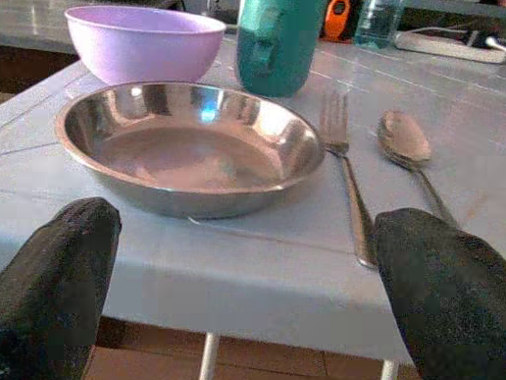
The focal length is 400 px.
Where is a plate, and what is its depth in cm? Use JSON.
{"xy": [187, 145], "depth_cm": 26.9}
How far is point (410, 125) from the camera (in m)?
0.308
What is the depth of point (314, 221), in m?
0.209
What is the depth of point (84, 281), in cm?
7.6
